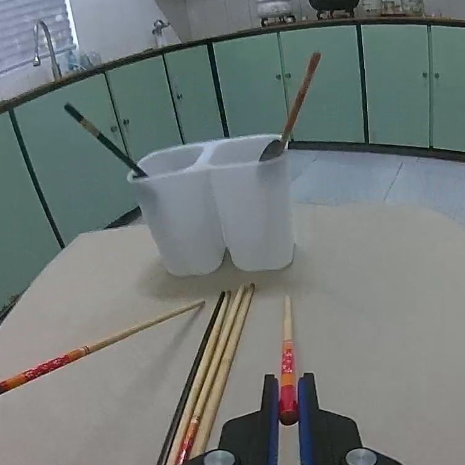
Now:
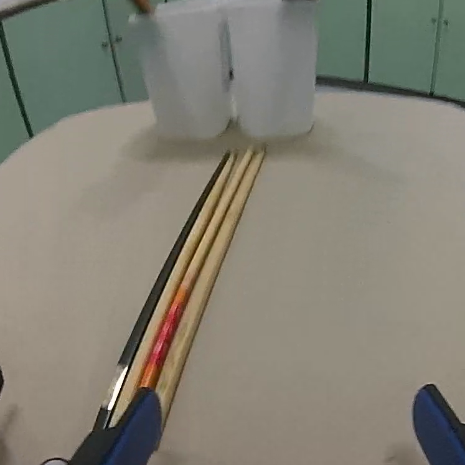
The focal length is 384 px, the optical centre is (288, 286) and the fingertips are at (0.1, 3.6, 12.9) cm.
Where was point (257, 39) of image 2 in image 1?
[239, 194]
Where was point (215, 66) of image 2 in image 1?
[206, 217]
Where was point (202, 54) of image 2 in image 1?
[193, 208]
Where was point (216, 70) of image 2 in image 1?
[207, 219]
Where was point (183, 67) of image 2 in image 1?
[178, 219]
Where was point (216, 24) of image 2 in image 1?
[202, 183]
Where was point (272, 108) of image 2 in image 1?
[258, 249]
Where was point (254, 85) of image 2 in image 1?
[241, 231]
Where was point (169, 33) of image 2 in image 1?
[161, 192]
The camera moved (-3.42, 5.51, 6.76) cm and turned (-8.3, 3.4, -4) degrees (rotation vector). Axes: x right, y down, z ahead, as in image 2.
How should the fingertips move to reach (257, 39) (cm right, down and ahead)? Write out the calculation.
In image 1: (239, 194)
Lens distortion: too large to triangulate
Depth by eye ≈ 24.3 cm
Right of the camera ≈ -2.3 cm
Down from the camera ≈ -18.5 cm
From the fingertips = (right, down, depth) − fingertips = (-2.3, -18.5, 24.3) − (0.1, 3.6, 12.9) = (-2.4, -22.1, 11.4) cm
Would the fingertips close on that exact spot? no
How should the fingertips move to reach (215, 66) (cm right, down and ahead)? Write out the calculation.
In image 1: (206, 217)
Lens distortion: too large to triangulate
Depth by eye ≈ 26.8 cm
Right of the camera ≈ -5.9 cm
Down from the camera ≈ -17.7 cm
From the fingertips = (right, down, depth) − fingertips = (-5.9, -17.7, 26.8) − (0.1, 3.6, 12.9) = (-6.0, -21.3, 13.9) cm
Would the fingertips close on that exact spot? no
